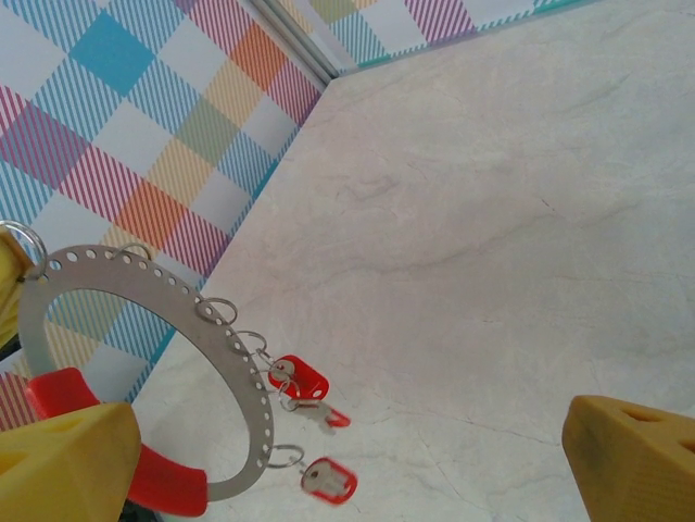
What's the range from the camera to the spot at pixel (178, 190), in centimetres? roughly 72.8 cm
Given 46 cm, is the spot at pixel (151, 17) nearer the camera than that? no
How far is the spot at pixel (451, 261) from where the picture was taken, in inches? roughly 15.7 in
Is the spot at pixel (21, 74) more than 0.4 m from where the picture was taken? yes
